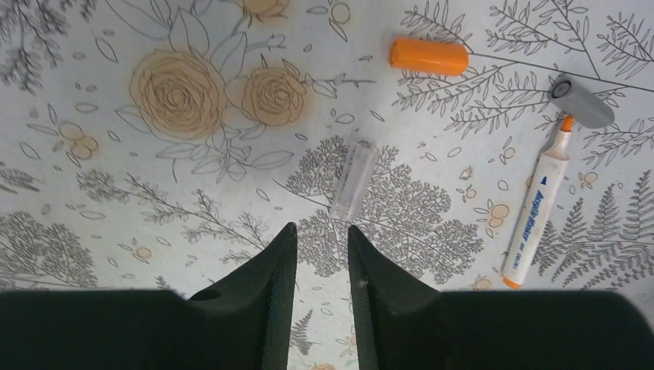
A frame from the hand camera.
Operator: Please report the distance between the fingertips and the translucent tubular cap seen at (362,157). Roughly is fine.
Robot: The fingertips are 42 mm from the translucent tubular cap seen at (362,157).
